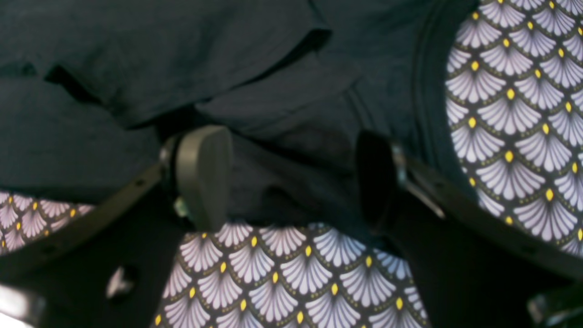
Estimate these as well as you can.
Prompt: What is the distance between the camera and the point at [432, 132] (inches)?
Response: 6.5 in.

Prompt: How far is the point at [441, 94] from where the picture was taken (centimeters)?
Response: 17.0 cm.

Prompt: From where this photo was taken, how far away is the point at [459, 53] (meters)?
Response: 0.174 m.

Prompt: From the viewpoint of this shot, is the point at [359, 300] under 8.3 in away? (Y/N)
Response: Y.

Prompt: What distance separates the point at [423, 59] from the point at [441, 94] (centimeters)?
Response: 2.9 cm.

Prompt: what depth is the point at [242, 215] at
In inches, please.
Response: 6.7 in.

